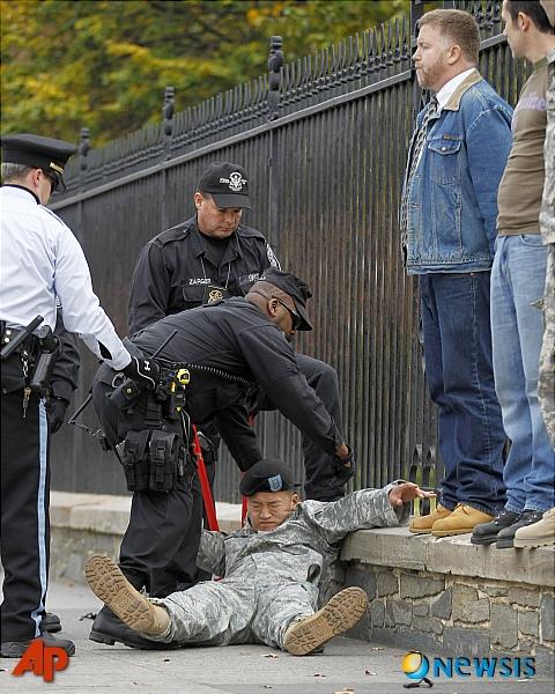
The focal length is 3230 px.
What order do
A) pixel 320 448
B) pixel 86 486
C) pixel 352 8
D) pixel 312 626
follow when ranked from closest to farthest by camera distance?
pixel 312 626, pixel 320 448, pixel 86 486, pixel 352 8

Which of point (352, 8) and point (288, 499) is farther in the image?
point (352, 8)

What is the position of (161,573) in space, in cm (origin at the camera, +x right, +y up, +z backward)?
(-51, -100, -1427)

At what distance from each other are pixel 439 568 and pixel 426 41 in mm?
2270

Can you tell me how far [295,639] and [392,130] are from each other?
4019 millimetres

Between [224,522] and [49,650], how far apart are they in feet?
16.4

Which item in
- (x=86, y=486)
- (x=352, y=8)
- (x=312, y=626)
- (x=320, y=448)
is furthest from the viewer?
(x=352, y=8)

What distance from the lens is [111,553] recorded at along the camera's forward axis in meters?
22.0

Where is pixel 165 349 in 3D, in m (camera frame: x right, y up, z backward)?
(-0.51, -0.01, -14.64)

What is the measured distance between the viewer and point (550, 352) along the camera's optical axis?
36.3ft

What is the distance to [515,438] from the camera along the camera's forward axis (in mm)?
12398

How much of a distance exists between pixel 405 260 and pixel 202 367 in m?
1.10

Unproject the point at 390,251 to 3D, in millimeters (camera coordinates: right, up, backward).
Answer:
(576, 487, -16500)

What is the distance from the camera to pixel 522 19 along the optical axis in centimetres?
1215

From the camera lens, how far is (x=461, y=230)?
13.5m

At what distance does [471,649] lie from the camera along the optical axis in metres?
12.9

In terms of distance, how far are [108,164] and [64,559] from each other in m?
3.29

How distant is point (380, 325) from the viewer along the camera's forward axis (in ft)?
54.7

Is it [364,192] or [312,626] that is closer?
[312,626]

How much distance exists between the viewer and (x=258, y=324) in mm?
14617

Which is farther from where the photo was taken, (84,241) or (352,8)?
(352,8)

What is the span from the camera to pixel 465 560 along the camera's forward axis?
1288 cm

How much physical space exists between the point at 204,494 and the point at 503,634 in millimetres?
4204
